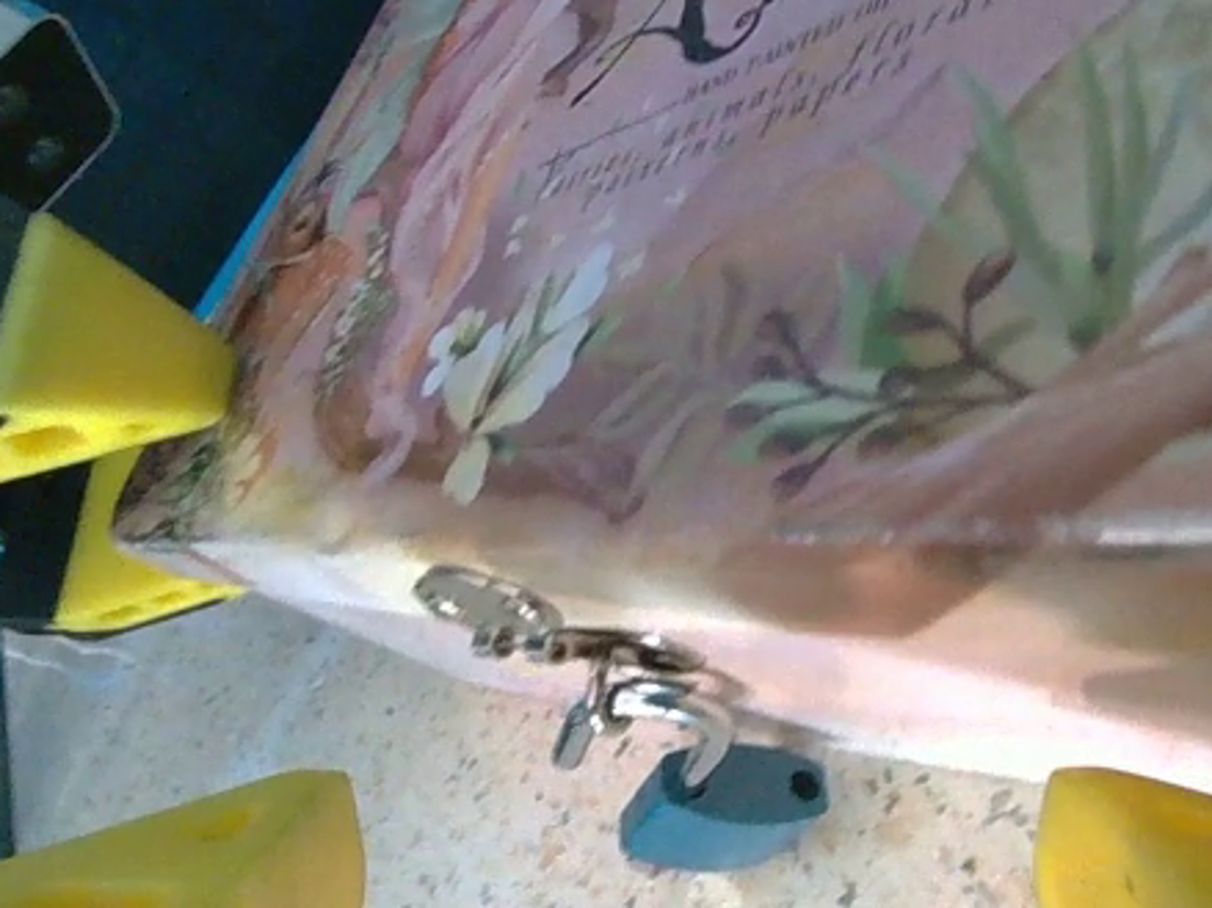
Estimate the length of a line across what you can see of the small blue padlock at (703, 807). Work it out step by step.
True size ~ 2.9 cm
Edges: (628, 807), (826, 807)
Size in pixels = 826 - 628 = 198 px
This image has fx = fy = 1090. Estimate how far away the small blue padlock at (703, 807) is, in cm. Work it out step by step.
Depth = focal length * true size / size in pixels = 1090 * 2.9 / 198 = 16.0 cm
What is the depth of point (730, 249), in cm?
10.4
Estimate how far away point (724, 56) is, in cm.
12.5
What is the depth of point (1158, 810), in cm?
8.0
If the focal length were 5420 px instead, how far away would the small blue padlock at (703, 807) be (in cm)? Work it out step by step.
Depth = focal length * true size / size in pixels = 5420 * 2.9 / 198 = 79.4 cm
